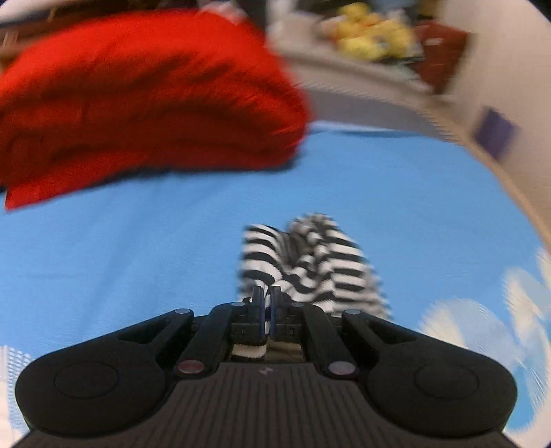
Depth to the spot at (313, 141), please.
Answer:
approx. 53.2 cm
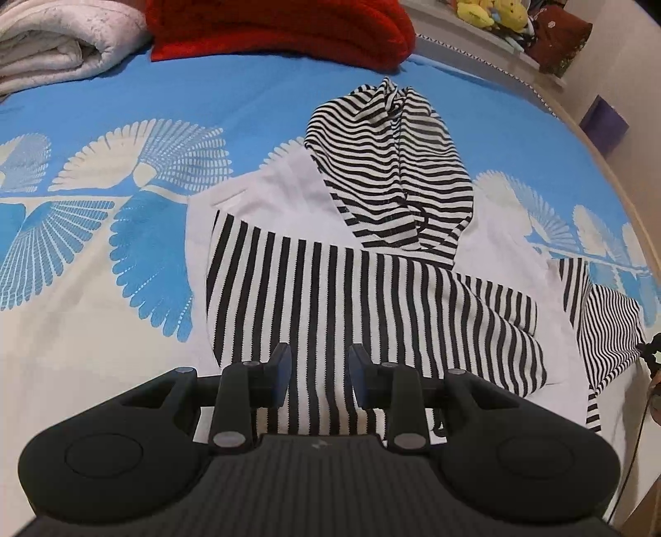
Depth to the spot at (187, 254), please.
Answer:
approx. 26.8 cm
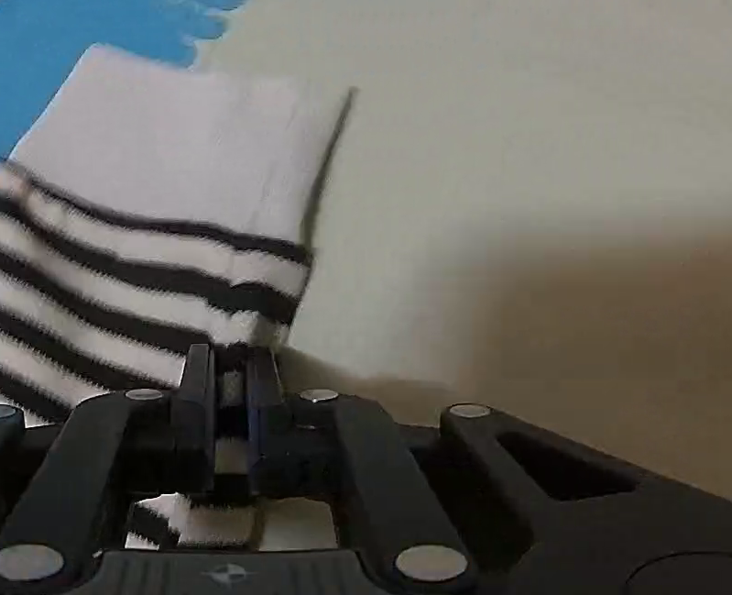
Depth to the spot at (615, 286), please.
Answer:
approx. 15.5 cm
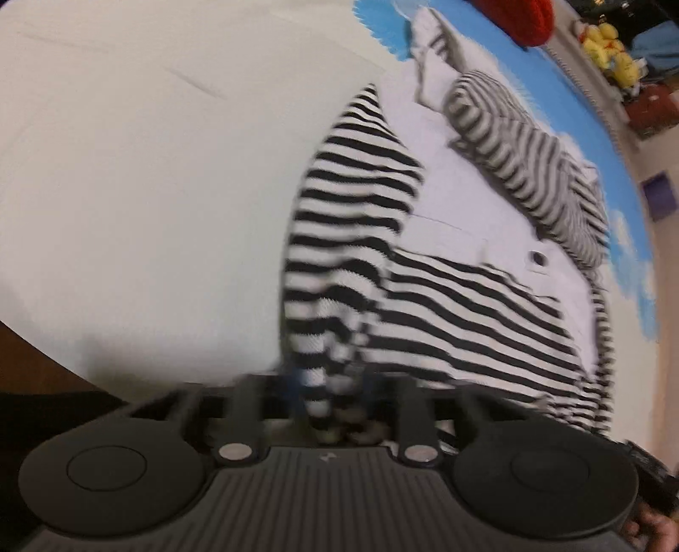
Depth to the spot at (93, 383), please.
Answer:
approx. 12.9 cm
